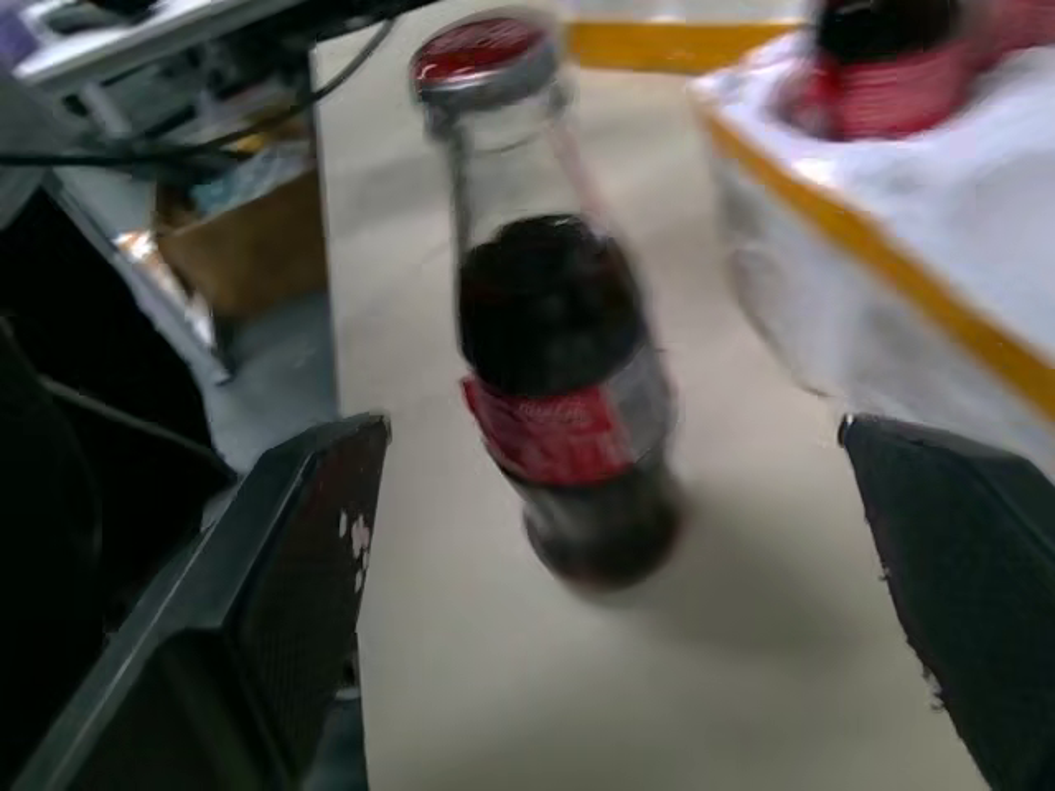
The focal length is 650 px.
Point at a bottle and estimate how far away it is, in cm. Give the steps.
Position in the image: (566, 388)
Endpoints: (458, 328), (634, 276)
Size in pixels = √((634 - 458)² + (328 - 276)²) = 184 px
Real size ≈ 4.4 cm
Depth = focal length · real size / size in pixels = 650 · 4.4 / 184 = 15.5 cm
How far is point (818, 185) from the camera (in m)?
0.191
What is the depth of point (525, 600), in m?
0.241
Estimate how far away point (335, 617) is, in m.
0.077
